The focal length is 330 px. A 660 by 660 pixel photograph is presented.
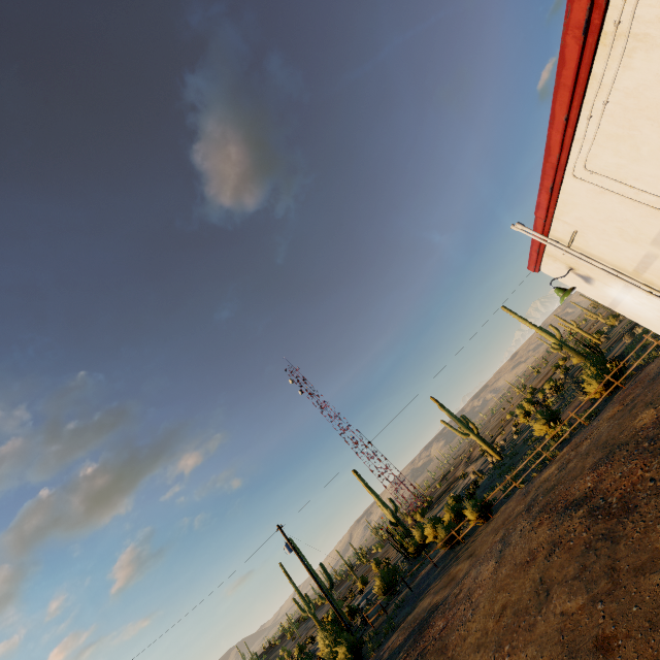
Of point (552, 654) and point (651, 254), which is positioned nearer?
point (651, 254)

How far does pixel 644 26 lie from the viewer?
2.39 metres

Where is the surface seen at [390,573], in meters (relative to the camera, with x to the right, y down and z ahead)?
(5.33, 21.54, 29.14)

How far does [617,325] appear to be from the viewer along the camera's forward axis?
173 feet

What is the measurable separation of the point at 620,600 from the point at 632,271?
5851 mm

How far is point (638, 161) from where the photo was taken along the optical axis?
3.44 metres

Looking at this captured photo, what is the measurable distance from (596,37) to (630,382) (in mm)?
19980

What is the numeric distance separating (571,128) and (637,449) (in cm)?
1049

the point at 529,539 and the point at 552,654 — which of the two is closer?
the point at 552,654

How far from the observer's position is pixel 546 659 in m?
6.38

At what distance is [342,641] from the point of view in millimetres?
19094

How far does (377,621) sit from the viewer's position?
75.4 ft

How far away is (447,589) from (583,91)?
1941cm

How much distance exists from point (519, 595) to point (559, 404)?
1180 inches

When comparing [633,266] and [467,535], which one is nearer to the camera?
[633,266]

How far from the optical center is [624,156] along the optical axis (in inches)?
138

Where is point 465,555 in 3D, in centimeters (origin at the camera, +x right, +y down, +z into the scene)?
(733, 1217, 1783)

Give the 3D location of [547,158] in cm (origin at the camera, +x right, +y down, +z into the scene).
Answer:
(274, -217, 417)

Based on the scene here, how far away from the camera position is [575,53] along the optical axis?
2.79 m

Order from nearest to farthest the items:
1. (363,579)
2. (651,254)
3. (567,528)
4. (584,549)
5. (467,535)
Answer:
(651,254)
(584,549)
(567,528)
(467,535)
(363,579)

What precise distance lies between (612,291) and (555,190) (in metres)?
3.20

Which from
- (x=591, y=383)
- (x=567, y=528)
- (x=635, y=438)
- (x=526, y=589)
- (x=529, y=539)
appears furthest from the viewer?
(x=591, y=383)

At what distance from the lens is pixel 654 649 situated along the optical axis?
15.6ft
